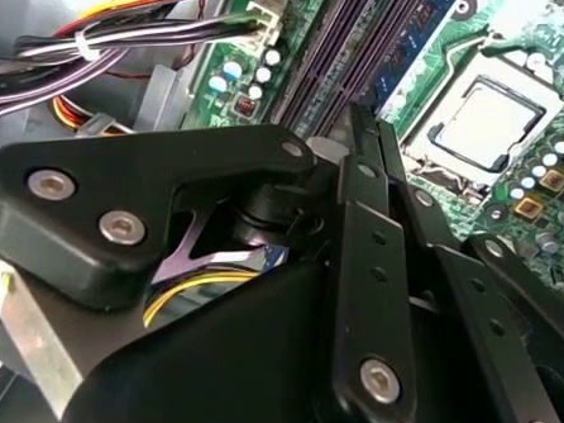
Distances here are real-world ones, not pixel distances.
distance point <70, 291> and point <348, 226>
~4.8 cm

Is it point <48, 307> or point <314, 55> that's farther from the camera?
Point <314, 55>, I'd say.

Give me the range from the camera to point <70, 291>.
About 7.5 cm.

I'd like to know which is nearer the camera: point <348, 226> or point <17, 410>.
Looks like point <348, 226>.

